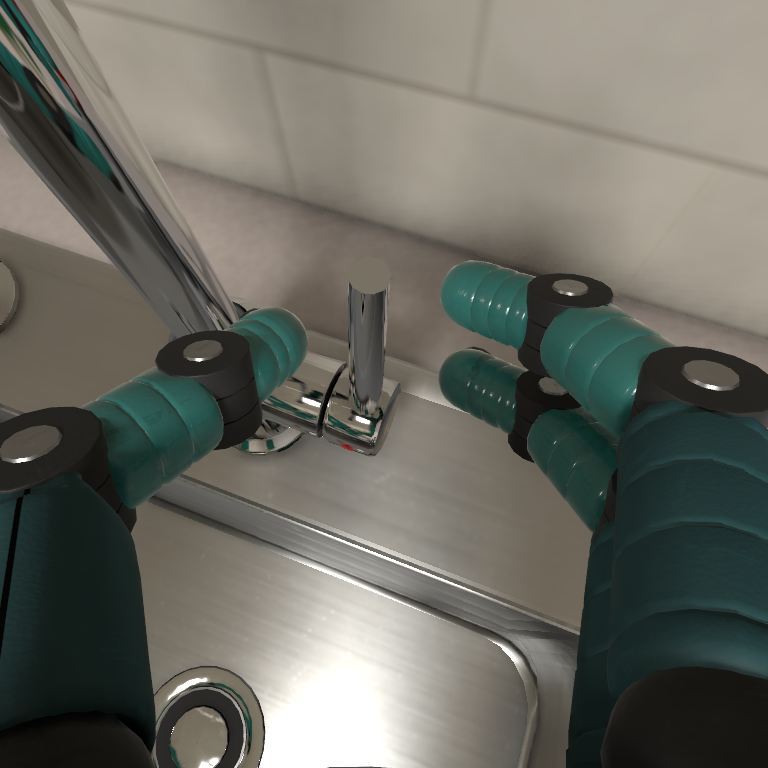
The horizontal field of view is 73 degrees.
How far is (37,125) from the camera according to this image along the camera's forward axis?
0.312 ft

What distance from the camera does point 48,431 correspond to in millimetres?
81

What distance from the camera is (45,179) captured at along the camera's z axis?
0.109m

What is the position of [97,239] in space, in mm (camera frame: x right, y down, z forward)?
(-70, -35, 127)

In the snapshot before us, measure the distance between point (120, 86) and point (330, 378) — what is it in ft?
0.720

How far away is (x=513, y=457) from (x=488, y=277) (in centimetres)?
16.8

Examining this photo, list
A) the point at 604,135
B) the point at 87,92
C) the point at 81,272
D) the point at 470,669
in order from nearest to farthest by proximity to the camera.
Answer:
1. the point at 87,92
2. the point at 604,135
3. the point at 81,272
4. the point at 470,669

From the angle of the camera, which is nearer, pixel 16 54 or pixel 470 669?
pixel 16 54

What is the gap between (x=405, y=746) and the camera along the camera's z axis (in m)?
0.362

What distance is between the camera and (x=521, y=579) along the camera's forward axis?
0.786 feet

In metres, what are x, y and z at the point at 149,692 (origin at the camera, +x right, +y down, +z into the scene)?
(-0.026, 0.034, 0.058)

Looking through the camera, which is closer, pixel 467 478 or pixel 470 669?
pixel 467 478

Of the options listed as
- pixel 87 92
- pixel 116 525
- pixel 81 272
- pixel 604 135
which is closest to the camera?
pixel 116 525

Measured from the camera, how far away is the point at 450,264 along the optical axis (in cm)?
30.6

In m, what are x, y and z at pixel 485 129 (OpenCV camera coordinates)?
(0.044, -0.111, 0.228)

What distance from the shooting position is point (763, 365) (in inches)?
10.98

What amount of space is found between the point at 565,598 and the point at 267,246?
248 mm

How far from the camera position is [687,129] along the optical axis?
196 mm

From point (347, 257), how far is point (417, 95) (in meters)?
0.104

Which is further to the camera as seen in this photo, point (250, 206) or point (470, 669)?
point (470, 669)

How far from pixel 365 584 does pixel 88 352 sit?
0.831 ft

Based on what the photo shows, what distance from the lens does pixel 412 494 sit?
255 mm
